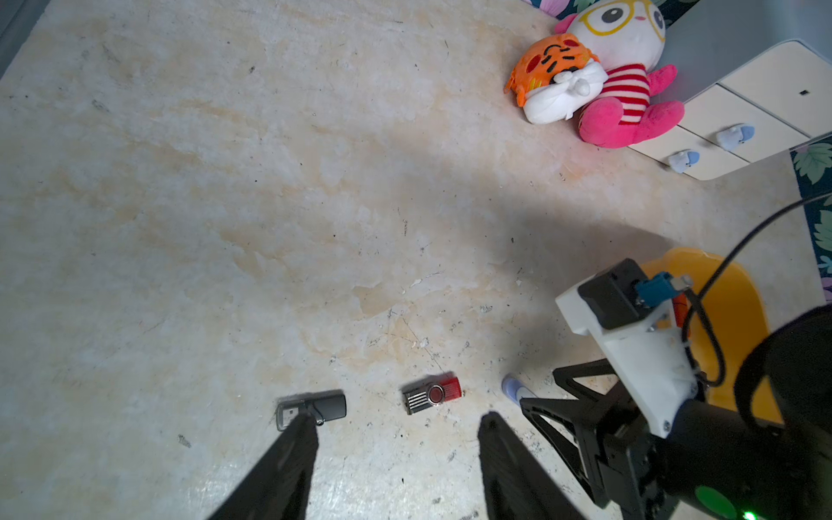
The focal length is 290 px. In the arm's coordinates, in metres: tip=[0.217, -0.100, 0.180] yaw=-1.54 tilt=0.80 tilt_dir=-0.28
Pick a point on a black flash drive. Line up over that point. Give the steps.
Black flash drive: at (321, 407)
Going straight down, the gripper lands at: (345, 379)
Offset right in the image ≈ -0.019 m
Offset up in the image ≈ -0.019 m
Image right, in the arm's axes = (cos(yaw), sin(yaw)) = (cos(-1.54), sin(-1.54)) = (0.031, -1.000)
Image up, in the arm's axes = (-sin(yaw), cos(yaw)) = (1.000, 0.031)
Move = offset right × image right + offset up × image up = -0.019 × (0.031, -1.000) + (-0.019) × (1.000, 0.031) = (-0.020, 0.018) m
Goal = tip + move = (0.217, -0.100) + (-0.020, 0.018) = (0.197, -0.082) m
Distance to move = √((-0.020)² + 0.018²) = 0.027 m
Already lined up (within 0.02 m)? 0.027 ≥ 0.02, so no
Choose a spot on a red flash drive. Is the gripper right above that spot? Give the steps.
Red flash drive: at (433, 395)
Going straight down, the gripper lands at: (345, 379)
Offset right in the image ≈ 0.078 m
Offset up in the image ≈ -0.015 m
Image right, in the arm's axes = (cos(yaw), sin(yaw)) = (cos(-1.54), sin(-1.54)) = (0.031, -1.000)
Image up, in the arm's axes = (-sin(yaw), cos(yaw)) = (1.000, 0.031)
Move = offset right × image right + offset up × image up = 0.078 × (0.031, -1.000) + (-0.015) × (1.000, 0.031) = (-0.013, -0.078) m
Goal = tip + move = (0.217, -0.100) + (-0.013, -0.078) = (0.204, -0.178) m
Distance to move = √((-0.013)² + (-0.078)²) = 0.079 m
Lined up (within 0.02 m)? 0.079 ≥ 0.02, so no
